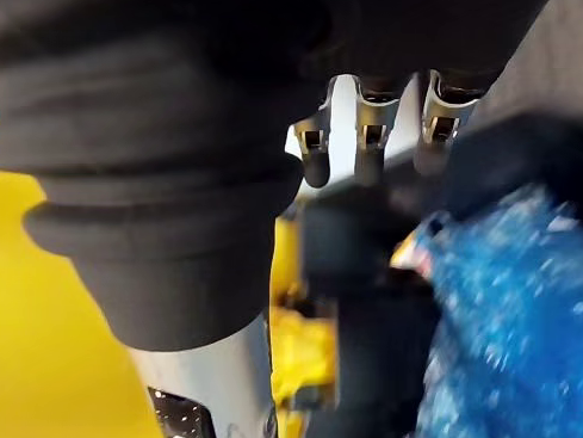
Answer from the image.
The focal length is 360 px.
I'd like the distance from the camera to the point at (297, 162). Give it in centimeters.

6.6 cm

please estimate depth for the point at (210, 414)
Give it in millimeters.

63 mm

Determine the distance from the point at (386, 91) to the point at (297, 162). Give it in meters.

0.073 m

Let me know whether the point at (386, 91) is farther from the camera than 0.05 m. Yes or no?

Yes

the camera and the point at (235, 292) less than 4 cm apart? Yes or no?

No

